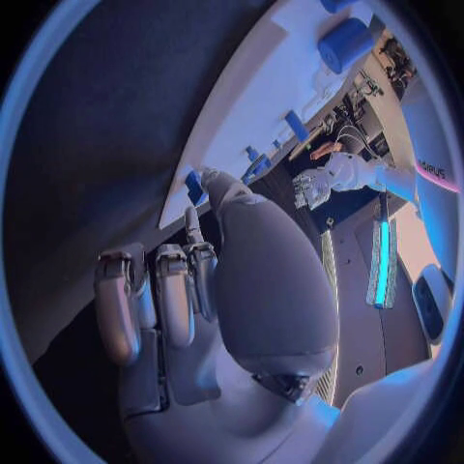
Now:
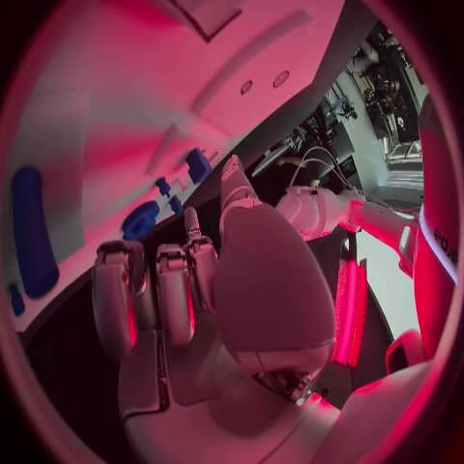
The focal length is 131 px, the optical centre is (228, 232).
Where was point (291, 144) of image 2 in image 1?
[324, 126]
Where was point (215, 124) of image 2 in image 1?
[303, 116]
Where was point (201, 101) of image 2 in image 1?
[305, 108]
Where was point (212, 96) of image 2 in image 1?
[309, 107]
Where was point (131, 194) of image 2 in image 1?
[268, 144]
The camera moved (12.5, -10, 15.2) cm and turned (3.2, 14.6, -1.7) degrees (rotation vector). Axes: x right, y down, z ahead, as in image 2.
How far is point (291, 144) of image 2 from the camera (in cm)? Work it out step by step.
Same point in image 1: (324, 126)
Lens distortion: too large to triangulate
Depth ≈ 127.3 cm
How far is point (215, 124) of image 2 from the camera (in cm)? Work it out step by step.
Same point in image 1: (303, 116)
Lens distortion: too large to triangulate
Depth ≈ 11.4 cm
